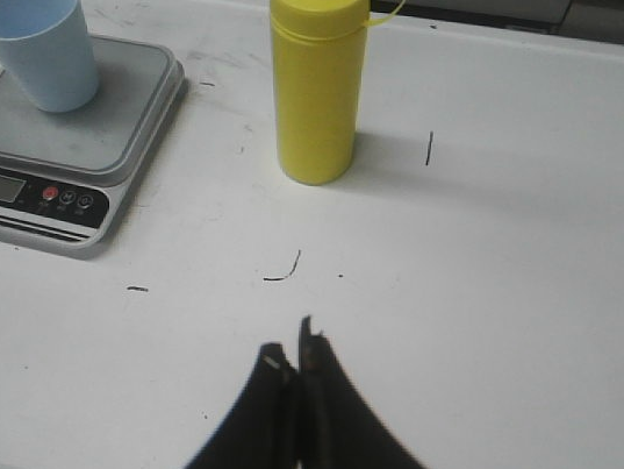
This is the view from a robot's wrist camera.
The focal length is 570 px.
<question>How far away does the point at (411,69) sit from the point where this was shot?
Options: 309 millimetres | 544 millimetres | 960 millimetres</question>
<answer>544 millimetres</answer>
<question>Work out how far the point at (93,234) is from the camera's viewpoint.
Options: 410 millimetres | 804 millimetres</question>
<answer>410 millimetres</answer>
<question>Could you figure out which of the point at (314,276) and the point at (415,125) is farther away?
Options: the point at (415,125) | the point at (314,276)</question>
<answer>the point at (415,125)</answer>
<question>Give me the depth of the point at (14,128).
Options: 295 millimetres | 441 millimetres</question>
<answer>441 millimetres</answer>
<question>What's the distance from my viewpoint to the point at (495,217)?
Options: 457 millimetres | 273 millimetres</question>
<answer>457 millimetres</answer>
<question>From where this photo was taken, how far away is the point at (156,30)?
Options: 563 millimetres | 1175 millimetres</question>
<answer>563 millimetres</answer>
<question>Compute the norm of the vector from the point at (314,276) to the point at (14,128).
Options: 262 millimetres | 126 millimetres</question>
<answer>262 millimetres</answer>
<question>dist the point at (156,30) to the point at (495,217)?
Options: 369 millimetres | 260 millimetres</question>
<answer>369 millimetres</answer>
